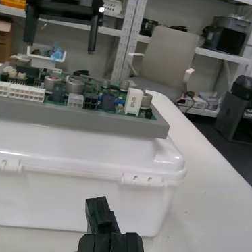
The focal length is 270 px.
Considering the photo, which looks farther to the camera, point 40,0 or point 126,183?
point 40,0

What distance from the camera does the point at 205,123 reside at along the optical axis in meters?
3.25

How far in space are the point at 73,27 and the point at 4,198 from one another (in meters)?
2.80

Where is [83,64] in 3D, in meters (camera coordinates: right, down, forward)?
(-0.485, -0.700, 2.989)

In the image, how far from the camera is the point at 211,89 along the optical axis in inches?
142.15

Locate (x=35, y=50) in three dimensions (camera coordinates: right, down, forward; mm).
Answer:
(-935, -776, 2688)

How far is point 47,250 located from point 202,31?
343.4cm

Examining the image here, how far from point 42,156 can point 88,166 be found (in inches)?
1.77

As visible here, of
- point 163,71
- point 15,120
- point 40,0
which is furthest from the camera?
point 163,71

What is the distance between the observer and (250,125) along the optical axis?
290.6cm

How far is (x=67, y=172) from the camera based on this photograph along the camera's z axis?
26.2 centimetres

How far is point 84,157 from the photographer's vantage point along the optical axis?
10.30 inches

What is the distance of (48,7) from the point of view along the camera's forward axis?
1.297 feet

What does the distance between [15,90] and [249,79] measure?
2.94 meters

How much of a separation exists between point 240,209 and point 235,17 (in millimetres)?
2819

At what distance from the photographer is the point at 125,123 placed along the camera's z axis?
0.25m

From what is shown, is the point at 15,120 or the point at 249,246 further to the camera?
the point at 249,246

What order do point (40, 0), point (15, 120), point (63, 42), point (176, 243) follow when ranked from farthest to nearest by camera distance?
point (63, 42) > point (40, 0) > point (176, 243) > point (15, 120)

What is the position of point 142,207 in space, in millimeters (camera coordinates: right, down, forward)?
(18, 91, 298)

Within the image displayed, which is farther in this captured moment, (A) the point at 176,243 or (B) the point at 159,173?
(A) the point at 176,243

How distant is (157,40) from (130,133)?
7.756 ft

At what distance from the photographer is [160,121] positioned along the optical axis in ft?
0.88

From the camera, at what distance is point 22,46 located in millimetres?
2766
